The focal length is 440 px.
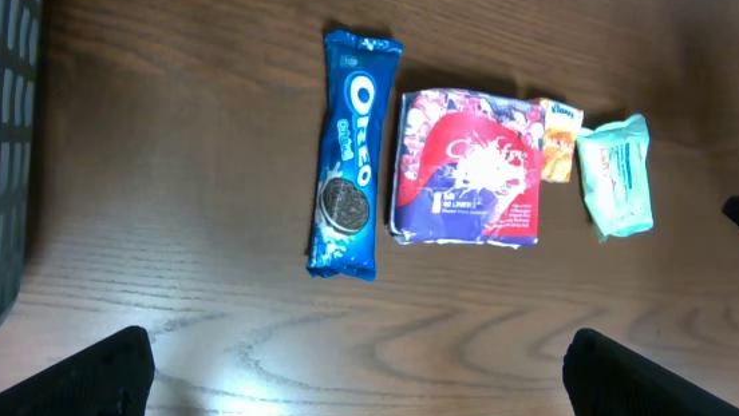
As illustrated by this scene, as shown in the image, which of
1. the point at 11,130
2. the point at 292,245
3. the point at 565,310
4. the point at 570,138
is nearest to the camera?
the point at 11,130

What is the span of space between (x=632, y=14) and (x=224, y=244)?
47.6 centimetres

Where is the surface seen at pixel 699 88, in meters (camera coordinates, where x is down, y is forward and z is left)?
(-0.140, 0.513, -0.386)

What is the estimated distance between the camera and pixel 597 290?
1.625 feet

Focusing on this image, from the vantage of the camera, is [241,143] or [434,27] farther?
[434,27]

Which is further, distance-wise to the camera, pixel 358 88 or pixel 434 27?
pixel 434 27

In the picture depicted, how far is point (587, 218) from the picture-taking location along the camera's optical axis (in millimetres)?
477

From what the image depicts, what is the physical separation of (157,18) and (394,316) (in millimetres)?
314

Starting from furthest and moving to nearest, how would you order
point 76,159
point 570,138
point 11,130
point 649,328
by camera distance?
point 649,328 > point 570,138 > point 76,159 > point 11,130

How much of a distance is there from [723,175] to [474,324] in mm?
384

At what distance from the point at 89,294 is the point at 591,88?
1.634 ft

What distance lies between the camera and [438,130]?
33.8cm

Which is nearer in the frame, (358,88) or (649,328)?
(358,88)

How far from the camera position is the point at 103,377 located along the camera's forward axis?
0.259 feet

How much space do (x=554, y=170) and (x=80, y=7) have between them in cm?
41.1

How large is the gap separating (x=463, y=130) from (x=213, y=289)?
236mm

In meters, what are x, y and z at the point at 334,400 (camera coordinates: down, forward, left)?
(0.175, 0.395, 0.033)

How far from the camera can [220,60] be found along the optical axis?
0.33 metres

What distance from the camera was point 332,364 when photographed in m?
0.39

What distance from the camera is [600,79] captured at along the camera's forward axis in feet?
1.51

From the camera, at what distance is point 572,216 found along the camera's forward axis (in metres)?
0.47

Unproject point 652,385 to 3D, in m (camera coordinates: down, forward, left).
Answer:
(0.029, 0.072, -0.046)

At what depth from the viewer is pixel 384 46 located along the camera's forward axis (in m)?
0.34
